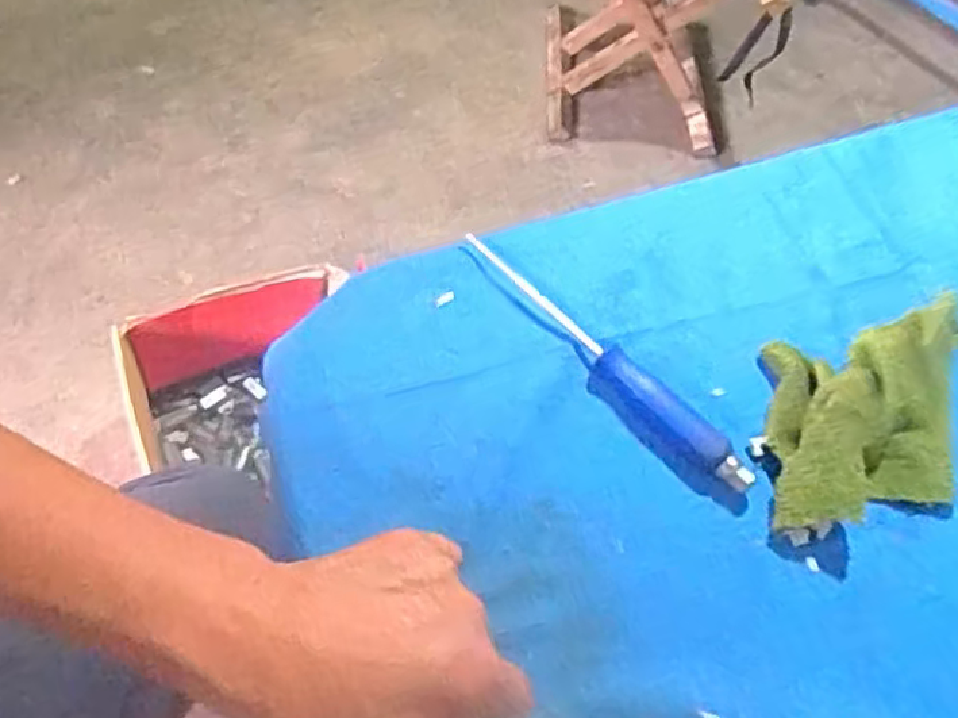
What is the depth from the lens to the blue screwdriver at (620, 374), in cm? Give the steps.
Edges: (466, 243), (755, 485)
True size across the view ≈ 19.6 cm
Size in pixels = √((755 − 466)² + (485 − 243)²) = 377 px
Focal length ≈ 910 px
Distance from the camera = focal length × true size ÷ size in pixels = 910 × 19.6 ÷ 377 = 47.3 cm
